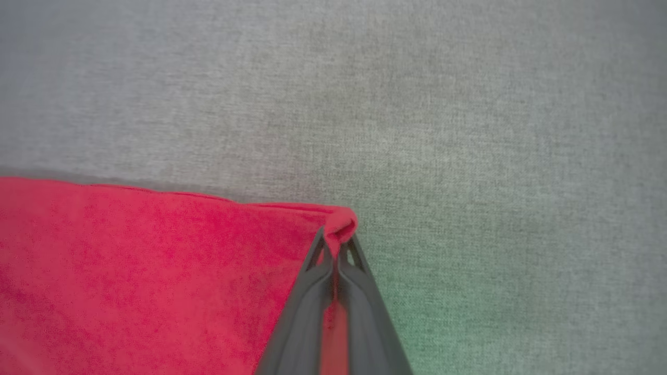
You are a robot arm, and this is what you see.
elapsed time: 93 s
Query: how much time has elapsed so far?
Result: 93 seconds have elapsed.
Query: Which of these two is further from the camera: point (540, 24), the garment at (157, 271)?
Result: Probably point (540, 24).
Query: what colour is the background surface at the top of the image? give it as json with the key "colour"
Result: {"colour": "grey"}
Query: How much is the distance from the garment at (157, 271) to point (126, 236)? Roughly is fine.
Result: Straight line: 1 in.
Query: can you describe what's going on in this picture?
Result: a gripper at the bottom of the frame is pinching the corner of a piece of red fabric. the fabric stretches off to the left over a plain grey, woven-looking surface. there's a faint greenish tint on the surface towards the lower right.
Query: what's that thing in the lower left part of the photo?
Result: it's a piece of cloth.
